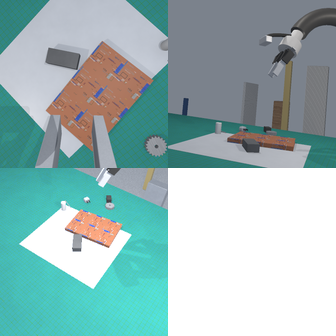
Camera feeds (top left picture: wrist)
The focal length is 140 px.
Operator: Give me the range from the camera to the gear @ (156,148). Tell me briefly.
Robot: Roughly 13.2 in from the viewpoint.
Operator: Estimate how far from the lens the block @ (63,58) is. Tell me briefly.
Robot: Estimated at 13.5 in.
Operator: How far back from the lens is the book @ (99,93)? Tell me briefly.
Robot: Maybe 13.6 in.
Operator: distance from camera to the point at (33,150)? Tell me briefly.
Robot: Roughly 14.7 in.
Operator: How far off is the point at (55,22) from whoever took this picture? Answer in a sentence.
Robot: The camera is 14.6 in from the point at (55,22).
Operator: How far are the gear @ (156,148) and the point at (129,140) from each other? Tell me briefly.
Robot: Around 2.4 in.
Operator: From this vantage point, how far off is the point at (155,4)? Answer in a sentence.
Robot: I'd estimate 13.8 in.
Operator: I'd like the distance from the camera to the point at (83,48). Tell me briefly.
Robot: Estimated at 14.3 in.
